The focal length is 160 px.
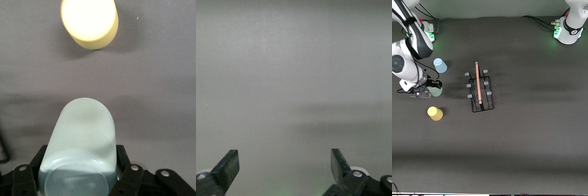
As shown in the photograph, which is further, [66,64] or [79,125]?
[66,64]

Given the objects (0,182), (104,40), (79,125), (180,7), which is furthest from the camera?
(180,7)

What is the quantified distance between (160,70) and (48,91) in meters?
0.19

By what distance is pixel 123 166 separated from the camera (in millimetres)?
121

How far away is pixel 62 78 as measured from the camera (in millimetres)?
264

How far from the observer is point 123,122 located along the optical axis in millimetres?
289

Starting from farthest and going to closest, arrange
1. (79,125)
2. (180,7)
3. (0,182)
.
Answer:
1. (180,7)
2. (79,125)
3. (0,182)

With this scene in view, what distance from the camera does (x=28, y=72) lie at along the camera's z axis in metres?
0.26

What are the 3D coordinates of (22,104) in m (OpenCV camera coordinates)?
(-0.138, 0.012, 0.279)

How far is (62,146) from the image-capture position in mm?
115

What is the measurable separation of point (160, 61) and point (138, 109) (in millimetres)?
86

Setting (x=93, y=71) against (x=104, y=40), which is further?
(x=93, y=71)

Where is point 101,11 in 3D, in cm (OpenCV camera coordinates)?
(0.4, -8.5, 15.5)

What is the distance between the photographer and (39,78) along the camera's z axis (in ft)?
0.87

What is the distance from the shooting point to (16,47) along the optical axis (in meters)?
0.25

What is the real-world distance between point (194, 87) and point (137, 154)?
159mm

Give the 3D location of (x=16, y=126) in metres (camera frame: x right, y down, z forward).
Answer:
(-0.156, 0.054, 0.293)

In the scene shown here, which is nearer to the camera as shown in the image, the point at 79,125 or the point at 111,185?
the point at 111,185

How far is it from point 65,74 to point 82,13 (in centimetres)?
12.2

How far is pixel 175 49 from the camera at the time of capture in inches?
9.83

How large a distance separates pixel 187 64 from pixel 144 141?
0.15 m

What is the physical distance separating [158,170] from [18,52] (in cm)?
25.4

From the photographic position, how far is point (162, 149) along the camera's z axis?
306mm
